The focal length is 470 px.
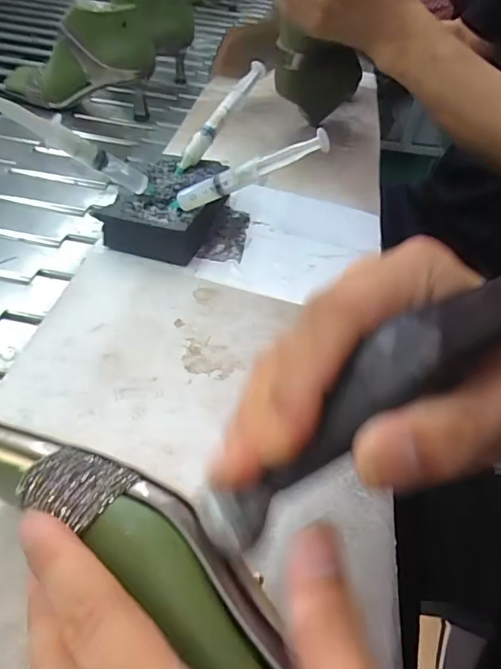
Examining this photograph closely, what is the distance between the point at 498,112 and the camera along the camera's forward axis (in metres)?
0.508

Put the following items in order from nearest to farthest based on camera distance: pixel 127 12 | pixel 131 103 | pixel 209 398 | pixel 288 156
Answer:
pixel 209 398 < pixel 288 156 < pixel 127 12 < pixel 131 103

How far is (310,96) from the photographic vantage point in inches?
23.63

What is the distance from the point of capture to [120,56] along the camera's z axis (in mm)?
712

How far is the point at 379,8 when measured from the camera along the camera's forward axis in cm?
46.9

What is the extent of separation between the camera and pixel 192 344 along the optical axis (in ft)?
1.112

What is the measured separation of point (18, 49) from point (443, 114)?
895mm

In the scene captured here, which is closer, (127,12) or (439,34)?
(439,34)

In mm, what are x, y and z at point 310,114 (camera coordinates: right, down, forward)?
(77, -286, 637)

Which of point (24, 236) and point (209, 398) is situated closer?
point (209, 398)

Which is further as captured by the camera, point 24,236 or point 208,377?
point 24,236

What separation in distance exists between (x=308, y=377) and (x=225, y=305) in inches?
9.19

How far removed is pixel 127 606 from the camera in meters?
0.134

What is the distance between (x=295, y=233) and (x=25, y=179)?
1.194 feet

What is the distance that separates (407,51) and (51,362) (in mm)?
442

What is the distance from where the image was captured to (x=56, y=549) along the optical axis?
14.6cm

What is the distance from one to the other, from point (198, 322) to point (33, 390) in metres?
0.124

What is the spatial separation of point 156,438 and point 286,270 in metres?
0.197

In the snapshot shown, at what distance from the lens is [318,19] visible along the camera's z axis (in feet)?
1.581

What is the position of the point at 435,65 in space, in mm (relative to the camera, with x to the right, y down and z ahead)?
(179, -259, 479)

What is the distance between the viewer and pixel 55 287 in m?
0.448

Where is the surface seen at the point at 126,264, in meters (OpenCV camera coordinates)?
(-0.104, -0.057, 0.395)

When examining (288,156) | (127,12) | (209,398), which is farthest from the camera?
(127,12)
